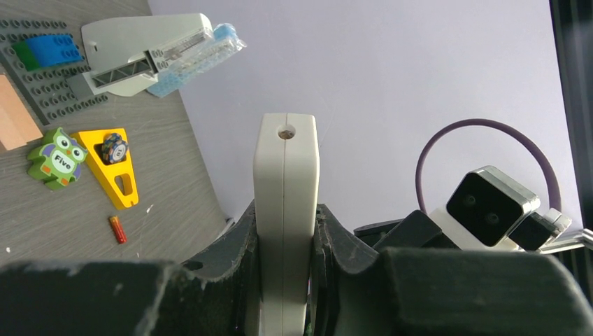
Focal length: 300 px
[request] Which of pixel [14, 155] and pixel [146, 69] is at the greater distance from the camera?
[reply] Pixel [146, 69].
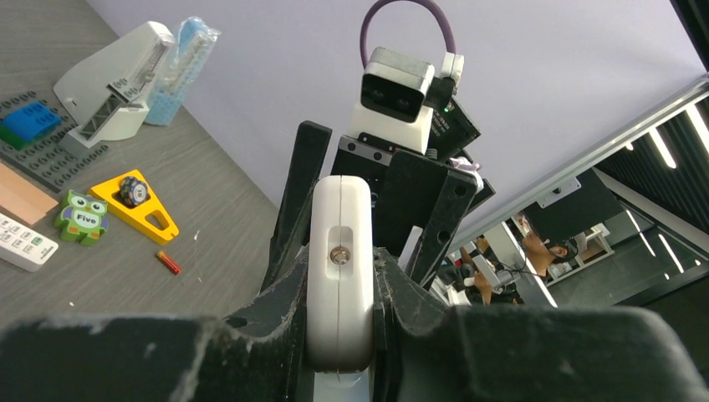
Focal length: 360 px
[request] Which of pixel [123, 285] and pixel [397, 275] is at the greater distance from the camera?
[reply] Pixel [123, 285].
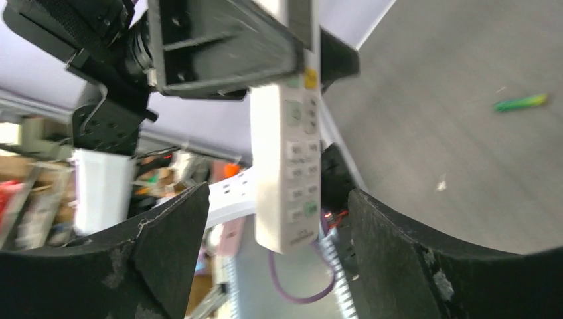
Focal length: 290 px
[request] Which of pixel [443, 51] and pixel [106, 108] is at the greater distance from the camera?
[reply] Pixel [443, 51].
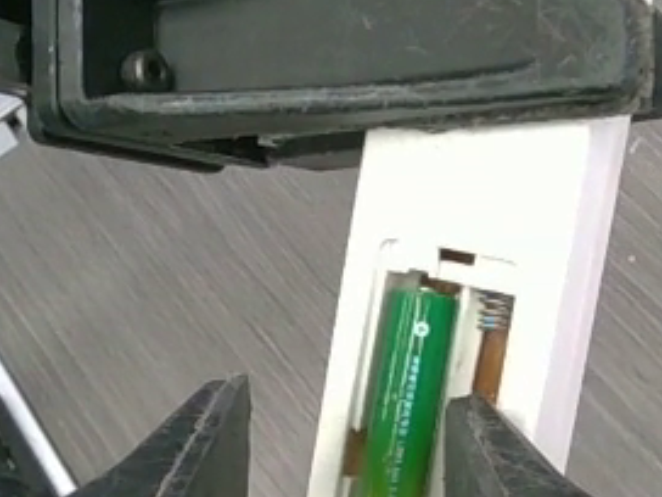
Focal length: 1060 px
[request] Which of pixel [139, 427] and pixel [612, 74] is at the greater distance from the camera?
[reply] Pixel [139, 427].
